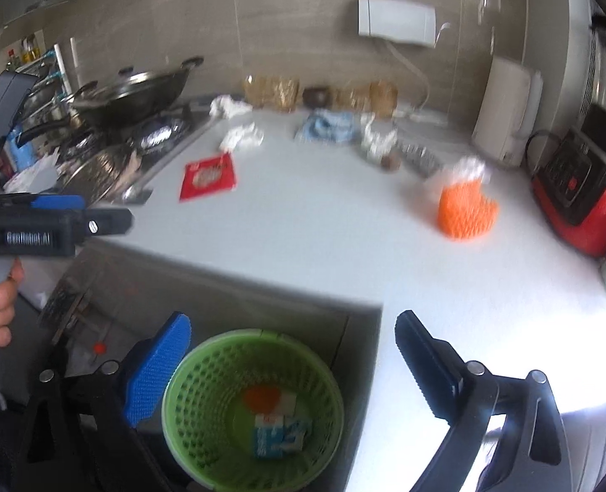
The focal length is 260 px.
Measured from the camera, point x=150, y=151 is 19.3 inches away.
Between point x=390, y=83 and the white counter located at x=314, y=235, the lens is nearest to the white counter located at x=314, y=235.
Looking through the camera, the wok located at x=137, y=92 is about 15.2 inches away.
The depth of the red packet located at x=209, y=176 is 15.8 inches.
Ranking point x=430, y=362 and the blue-white alcohol wipe packet located at x=278, y=430 by depth, the farther comes out as the blue-white alcohol wipe packet located at x=278, y=430.
For the blue towel located at x=329, y=128 versus point x=465, y=368, the deeper object is the blue towel located at x=329, y=128.
